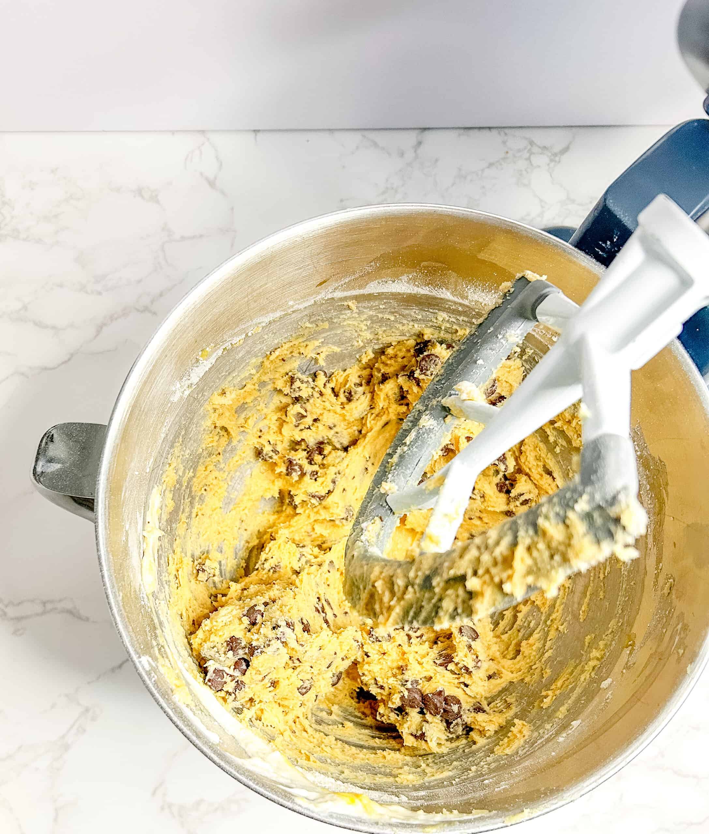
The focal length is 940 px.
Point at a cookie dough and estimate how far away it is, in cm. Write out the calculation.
Position in the image: (299, 564)
Opposite edges: (295, 340), (389, 761)
Span in the image = √((389 − 295)² + (761 − 340)²) = 431 px
Physical span ≈ 18.1 cm
Distance from the camera = focal length × physical span / span in the image = 940 × 18.1 / 431 = 39.5 cm
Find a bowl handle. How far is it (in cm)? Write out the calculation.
Position in the image: (70, 465)
Opposite edges: (66, 509), (73, 423)
Span in the image = √((73 − 66)² + (509 − 423)²) = 86 px
Physical span ≈ 3.0 cm
Distance from the camera = focal length × physical span / span in the image = 940 × 3.0 / 86 = 32.8 cm
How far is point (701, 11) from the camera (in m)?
0.285
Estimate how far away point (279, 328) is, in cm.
37.2
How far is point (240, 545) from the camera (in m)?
0.409
